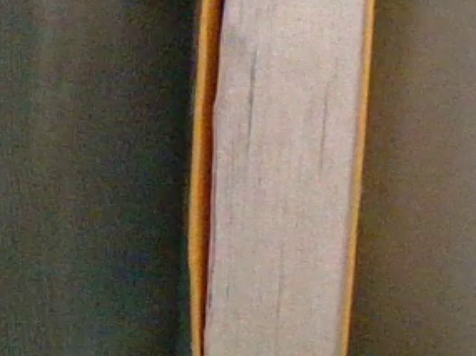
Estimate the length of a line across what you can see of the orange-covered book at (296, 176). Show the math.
Physical size ≈ 1.4 cm
Edge pixels: (213, 172), (358, 180)
Size in the image = √((358 − 213)² + (180 − 172)²) = 145 px
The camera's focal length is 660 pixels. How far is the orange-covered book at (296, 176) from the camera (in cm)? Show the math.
Distance = focal length × physical size / size in the image = 660 × 1.4 / 145 = 6.4 cm
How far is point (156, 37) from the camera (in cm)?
11.6
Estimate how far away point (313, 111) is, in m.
0.063
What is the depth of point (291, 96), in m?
0.063
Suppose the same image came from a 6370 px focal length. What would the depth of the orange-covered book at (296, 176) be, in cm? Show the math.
Distance = focal length × physical size / size in the image = 6370 × 1.4 / 145 = 61.5 cm
